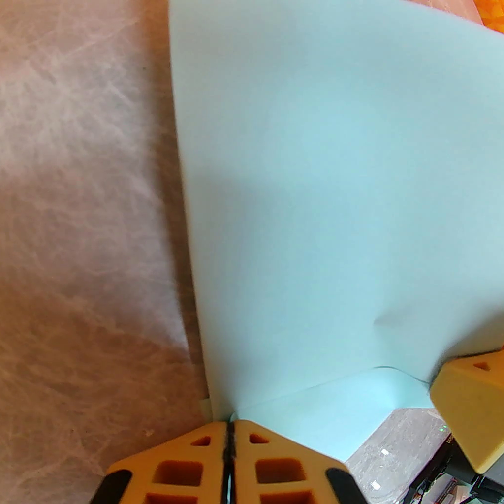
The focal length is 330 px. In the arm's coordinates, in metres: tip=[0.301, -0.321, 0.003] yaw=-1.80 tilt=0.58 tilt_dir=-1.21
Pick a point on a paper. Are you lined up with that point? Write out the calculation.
Paper: pixel (336, 197)
Where the gripper would land: (201, 416)
Error right in the image ≈ 0.028 m
Error up in the image ≈ 0.064 m
Image right, in the arm's axes = (cos(yaw), sin(yaw)) = (cos(-1.80), sin(-1.80)) = (-0.227, -0.974)
Image up, in the arm's axes = (-sin(yaw), cos(yaw)) = (0.974, -0.227)
Move = error right × image right + error up × image up = 0.028 × (-0.227, -0.974) + 0.064 × (0.974, -0.227) = (0.056, -0.042) m
Goal = tip + move = (0.301, -0.321) + (0.056, -0.042) = (0.357, -0.363) m
Length of the move = √(0.056² + (-0.042)²) = 0.070 m
Lined up (within 0.02 m)? 0.070 ≥ 0.02, so no
